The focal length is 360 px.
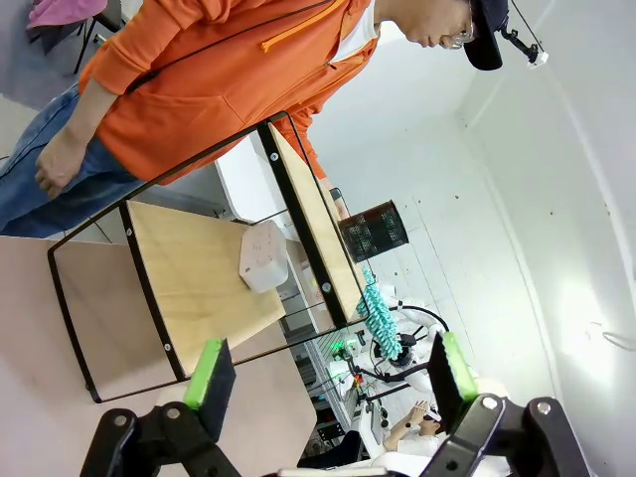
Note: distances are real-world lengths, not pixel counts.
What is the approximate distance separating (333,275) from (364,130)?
125.51 inches

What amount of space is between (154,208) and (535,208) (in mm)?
3082

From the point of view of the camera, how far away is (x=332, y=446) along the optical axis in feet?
6.899

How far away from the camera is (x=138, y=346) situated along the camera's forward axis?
494mm

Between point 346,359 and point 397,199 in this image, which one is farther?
point 397,199

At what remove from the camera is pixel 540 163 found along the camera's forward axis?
7.545 feet

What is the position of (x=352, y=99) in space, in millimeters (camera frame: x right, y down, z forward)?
(258, -1119, 2645)

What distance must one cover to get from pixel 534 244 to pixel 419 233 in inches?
46.80

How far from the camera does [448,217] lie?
3585 millimetres

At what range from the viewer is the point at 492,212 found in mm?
3477

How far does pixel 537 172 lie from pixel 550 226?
465 mm

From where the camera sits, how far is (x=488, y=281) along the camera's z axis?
11.462 feet

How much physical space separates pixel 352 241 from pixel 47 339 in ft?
1.472

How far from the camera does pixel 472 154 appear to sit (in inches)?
138.21

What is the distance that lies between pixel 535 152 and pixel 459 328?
201.5 centimetres

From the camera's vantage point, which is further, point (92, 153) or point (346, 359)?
point (346, 359)

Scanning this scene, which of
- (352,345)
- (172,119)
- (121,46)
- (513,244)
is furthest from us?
(513,244)

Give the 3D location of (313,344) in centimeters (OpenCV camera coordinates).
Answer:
(-3.2, 57.3, 200.9)

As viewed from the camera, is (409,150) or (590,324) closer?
(590,324)

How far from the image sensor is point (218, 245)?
0.543 metres

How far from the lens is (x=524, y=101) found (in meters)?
2.118

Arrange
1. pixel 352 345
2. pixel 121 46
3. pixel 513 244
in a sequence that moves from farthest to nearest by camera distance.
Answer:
pixel 513 244 → pixel 352 345 → pixel 121 46

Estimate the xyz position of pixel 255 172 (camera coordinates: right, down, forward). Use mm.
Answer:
(-308, -349, 1717)
